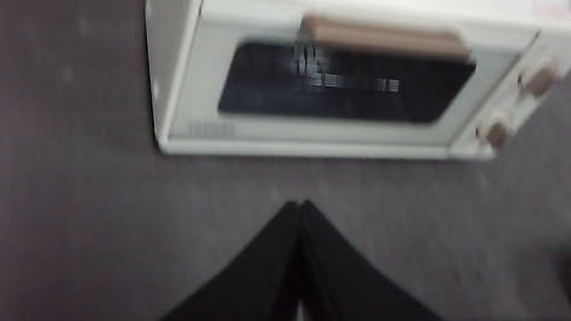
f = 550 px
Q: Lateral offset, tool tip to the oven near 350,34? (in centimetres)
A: Right by 3.7 cm
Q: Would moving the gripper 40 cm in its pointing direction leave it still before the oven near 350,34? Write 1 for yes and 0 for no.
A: 0
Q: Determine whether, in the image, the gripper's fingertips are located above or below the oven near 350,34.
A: Below
